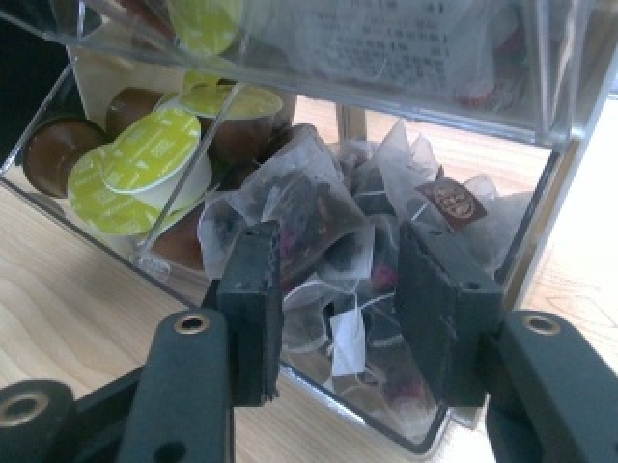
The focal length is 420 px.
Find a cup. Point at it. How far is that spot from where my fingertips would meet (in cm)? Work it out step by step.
Where the fingertips would meet: pixel (337, 255), depth ≈ 11.2 cm
Cup: pixel (68, 136), depth ≈ 24.1 cm
Forward = object depth − fingertip depth = 24.1 − 11.2 = 12.9 cm
Right of the fingertips ≈ -14.5 cm
Down from the fingertips ≈ -6.1 cm
Total distance = √(forward² + right² + down²) = √(12.9² + (-14.5)² + (-6.1)²) = 20.3 cm
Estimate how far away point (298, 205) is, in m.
0.17
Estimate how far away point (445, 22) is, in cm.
9.1
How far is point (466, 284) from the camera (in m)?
0.07
